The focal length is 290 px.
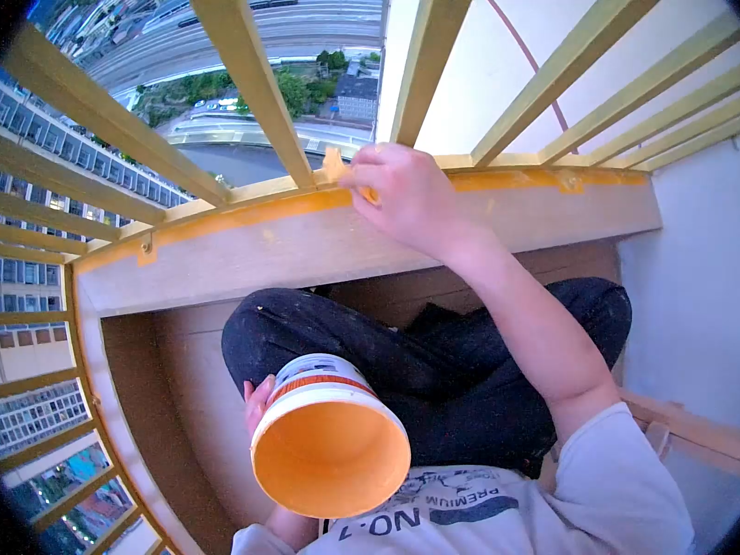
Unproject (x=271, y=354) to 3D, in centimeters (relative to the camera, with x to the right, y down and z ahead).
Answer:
(-10.4, 8.2, 28.2)

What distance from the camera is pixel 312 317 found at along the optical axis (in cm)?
31.9

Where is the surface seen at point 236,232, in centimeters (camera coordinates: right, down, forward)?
(-19.0, -6.3, 37.0)

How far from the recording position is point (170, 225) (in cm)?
35.6

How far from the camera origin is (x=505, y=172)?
14.66 inches

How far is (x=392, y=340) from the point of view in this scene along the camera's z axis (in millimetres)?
394

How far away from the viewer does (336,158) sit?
32.1 centimetres

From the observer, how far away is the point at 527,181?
379 mm

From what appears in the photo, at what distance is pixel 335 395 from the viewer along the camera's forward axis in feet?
0.586

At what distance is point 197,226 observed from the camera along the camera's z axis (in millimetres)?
364

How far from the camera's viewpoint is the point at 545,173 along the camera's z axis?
1.238 ft
